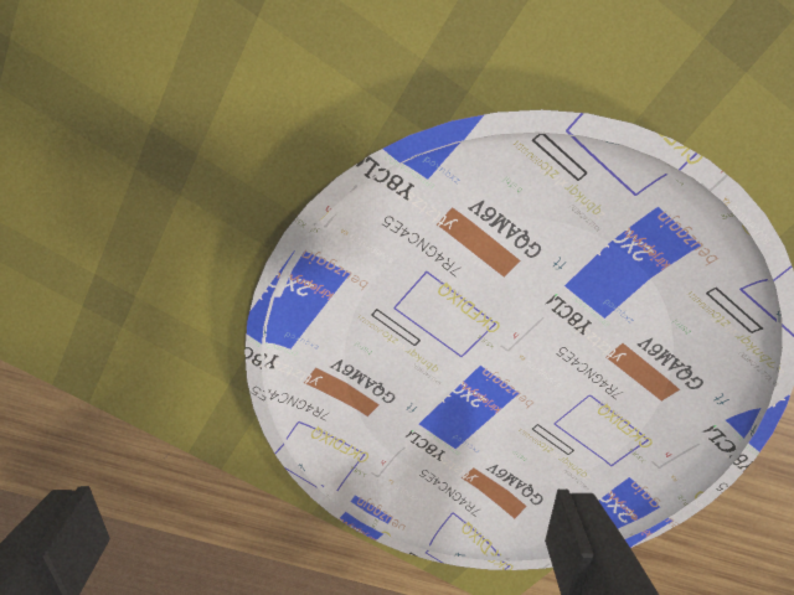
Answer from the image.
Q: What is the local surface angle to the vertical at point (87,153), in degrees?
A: About 90 degrees
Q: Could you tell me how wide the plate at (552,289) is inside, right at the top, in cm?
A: About 15 centimetres
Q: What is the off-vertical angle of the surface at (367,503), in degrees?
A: About 61 degrees
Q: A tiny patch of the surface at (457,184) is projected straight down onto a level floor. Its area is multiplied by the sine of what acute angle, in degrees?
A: About 72 degrees
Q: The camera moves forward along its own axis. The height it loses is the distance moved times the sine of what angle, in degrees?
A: About 64 degrees
